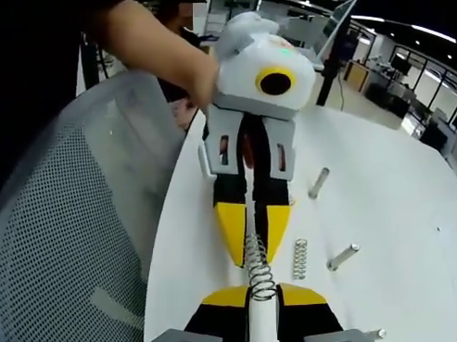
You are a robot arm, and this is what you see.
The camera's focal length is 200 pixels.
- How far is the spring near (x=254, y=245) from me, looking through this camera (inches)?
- 5.8 in.
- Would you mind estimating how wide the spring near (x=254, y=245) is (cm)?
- 1.7 cm.
